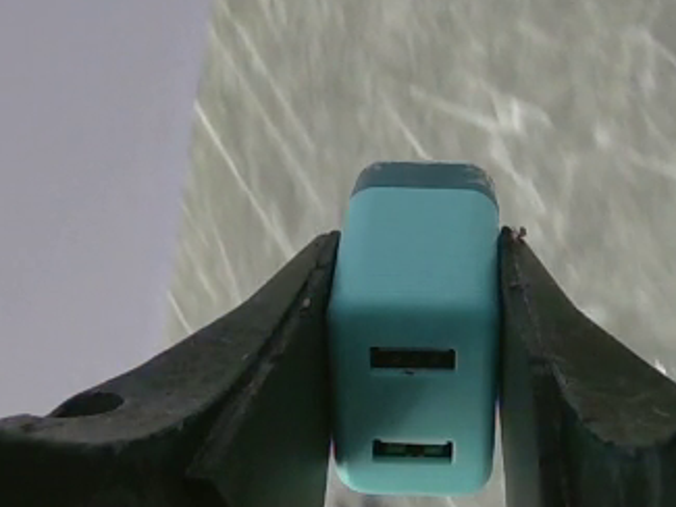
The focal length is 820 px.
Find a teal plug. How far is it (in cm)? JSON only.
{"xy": [412, 314], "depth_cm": 11.9}
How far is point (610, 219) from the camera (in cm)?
22.7
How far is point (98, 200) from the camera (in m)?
0.38
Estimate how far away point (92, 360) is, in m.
0.47
